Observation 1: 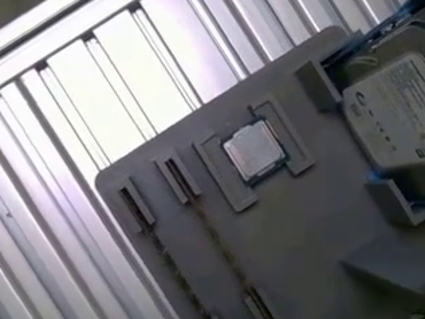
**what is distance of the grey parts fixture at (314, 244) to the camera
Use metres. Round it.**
0.38 m.

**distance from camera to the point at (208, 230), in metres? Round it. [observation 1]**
0.37 m.

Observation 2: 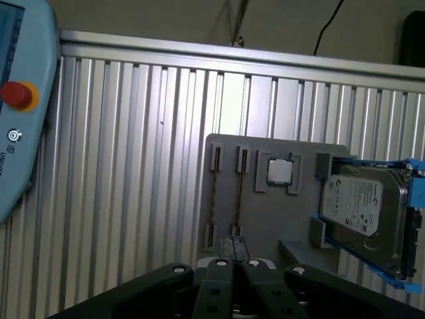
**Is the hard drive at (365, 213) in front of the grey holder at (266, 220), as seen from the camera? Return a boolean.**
True

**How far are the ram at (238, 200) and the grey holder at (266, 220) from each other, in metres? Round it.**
0.05 m.

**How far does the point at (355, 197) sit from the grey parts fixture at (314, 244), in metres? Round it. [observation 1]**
0.04 m.

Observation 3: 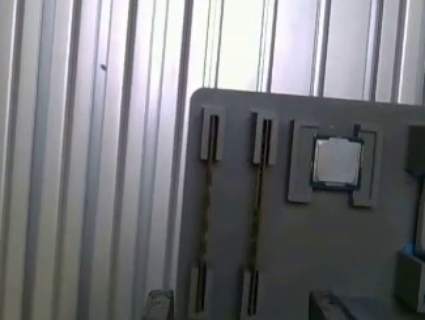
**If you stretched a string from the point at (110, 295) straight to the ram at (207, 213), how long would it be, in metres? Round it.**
0.09 m.

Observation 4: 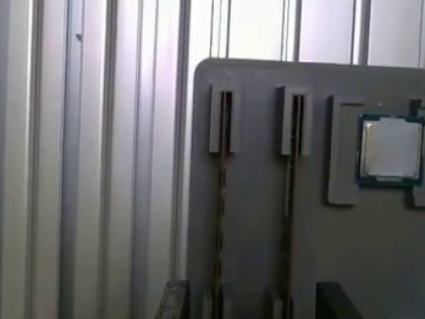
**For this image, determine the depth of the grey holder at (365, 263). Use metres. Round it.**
0.27 m.

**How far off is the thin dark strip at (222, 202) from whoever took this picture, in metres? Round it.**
0.26 m.

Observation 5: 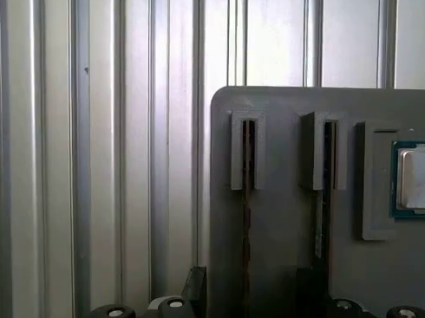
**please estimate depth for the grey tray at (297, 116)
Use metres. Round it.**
0.17 m.

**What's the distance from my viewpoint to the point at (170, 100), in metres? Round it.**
0.18 m.

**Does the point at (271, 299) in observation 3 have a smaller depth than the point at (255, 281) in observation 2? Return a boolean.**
False

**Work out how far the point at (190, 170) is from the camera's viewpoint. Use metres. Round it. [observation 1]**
0.37 m.

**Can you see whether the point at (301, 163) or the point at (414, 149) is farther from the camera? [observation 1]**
The point at (301, 163).

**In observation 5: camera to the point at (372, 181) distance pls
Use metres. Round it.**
0.16 m.

